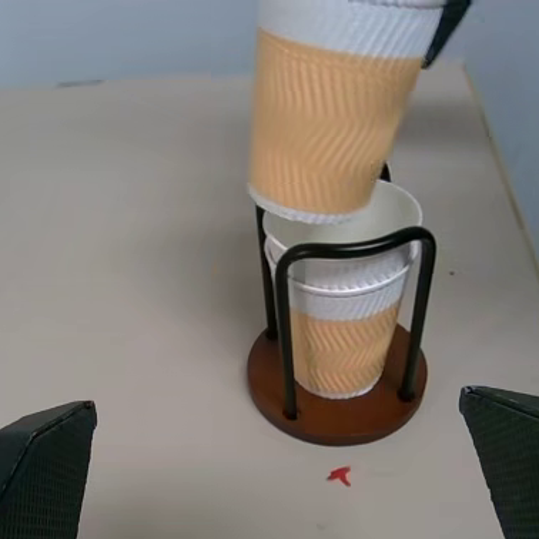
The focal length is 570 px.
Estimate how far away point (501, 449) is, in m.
0.092
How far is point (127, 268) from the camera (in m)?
0.401
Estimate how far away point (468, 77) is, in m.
0.546
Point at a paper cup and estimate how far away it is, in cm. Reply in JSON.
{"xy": [335, 60], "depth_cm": 19.1}
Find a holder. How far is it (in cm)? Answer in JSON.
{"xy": [364, 419], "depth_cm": 28.9}
